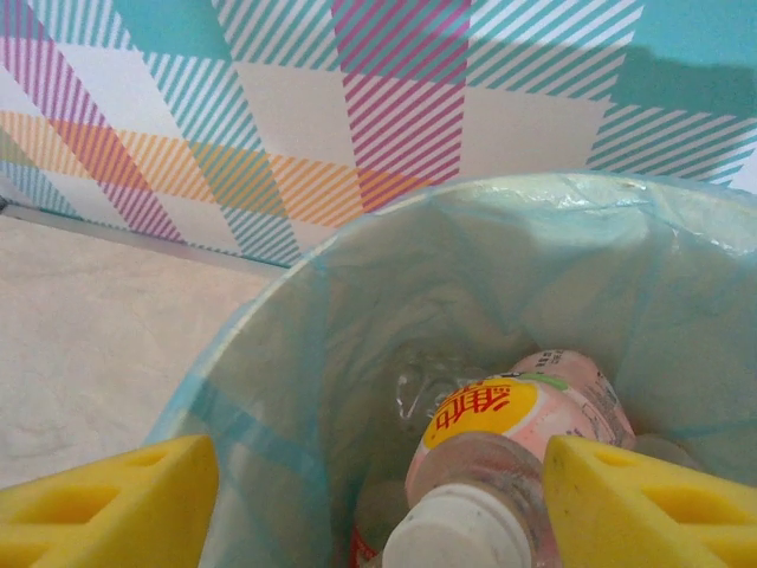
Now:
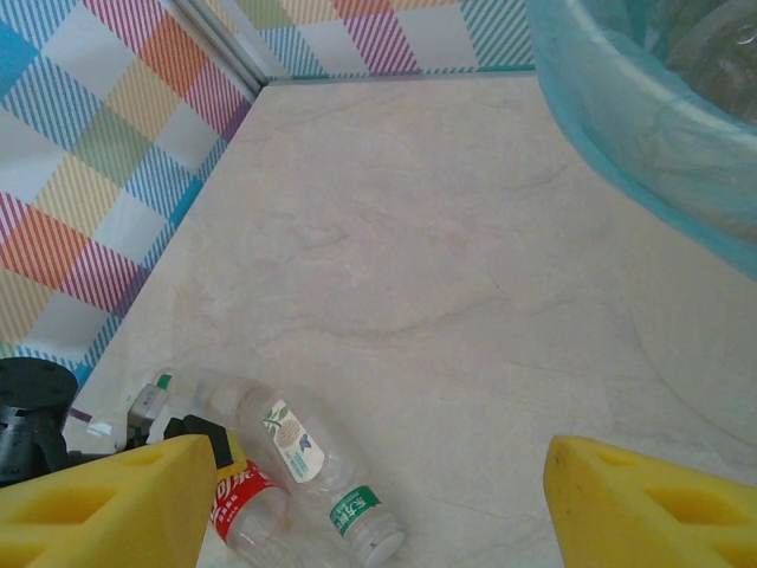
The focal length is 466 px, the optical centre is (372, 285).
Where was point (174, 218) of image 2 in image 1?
out of view
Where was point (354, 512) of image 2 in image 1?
out of view
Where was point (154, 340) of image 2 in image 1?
out of view
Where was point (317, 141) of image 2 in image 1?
[52, 306]
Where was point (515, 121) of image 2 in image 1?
hidden
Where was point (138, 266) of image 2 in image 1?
out of view
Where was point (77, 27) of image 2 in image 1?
out of view
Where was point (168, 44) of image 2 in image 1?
out of view
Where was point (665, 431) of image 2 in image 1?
out of view
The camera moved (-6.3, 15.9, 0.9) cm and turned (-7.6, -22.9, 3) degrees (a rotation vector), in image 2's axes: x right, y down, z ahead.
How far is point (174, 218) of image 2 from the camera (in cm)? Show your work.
In image 1: out of view, so can't triangulate
Depth by eye ~ 78.0 cm
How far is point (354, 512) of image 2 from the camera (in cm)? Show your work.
In image 1: out of view, so can't triangulate
Depth by eye ~ 35.2 cm
